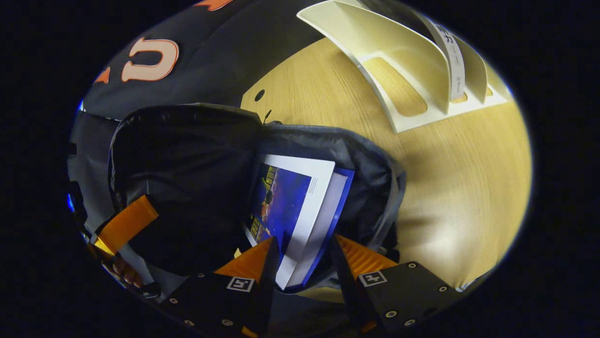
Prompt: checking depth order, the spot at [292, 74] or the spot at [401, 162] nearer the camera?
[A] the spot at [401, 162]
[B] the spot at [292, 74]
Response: A

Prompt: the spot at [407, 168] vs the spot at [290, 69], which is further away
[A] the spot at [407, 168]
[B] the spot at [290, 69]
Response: B

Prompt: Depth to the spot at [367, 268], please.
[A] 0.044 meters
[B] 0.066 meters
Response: B

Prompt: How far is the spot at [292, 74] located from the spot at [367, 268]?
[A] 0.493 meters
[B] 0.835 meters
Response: A

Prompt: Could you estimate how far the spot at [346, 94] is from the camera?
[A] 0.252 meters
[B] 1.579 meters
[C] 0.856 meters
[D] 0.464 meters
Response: A

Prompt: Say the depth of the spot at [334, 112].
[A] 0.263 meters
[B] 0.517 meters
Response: A

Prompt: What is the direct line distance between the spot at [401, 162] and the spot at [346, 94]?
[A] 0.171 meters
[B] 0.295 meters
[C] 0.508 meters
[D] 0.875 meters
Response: A

